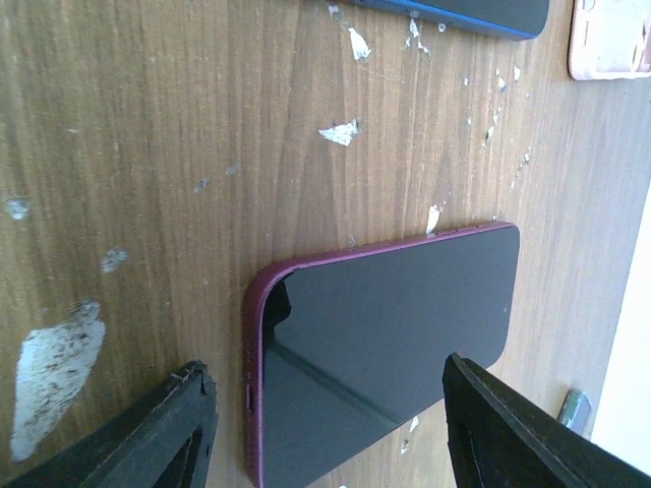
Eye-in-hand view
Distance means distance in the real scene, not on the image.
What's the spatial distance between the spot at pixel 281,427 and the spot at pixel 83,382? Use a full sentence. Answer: The spot at pixel 281,427 and the spot at pixel 83,382 sit about 54 mm from each other.
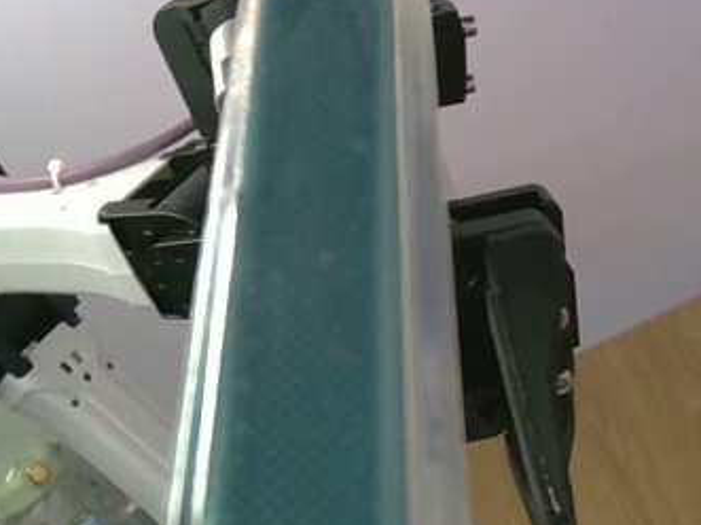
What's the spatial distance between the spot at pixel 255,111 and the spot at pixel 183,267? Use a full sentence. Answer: The spot at pixel 255,111 and the spot at pixel 183,267 sit about 277 mm from each other.
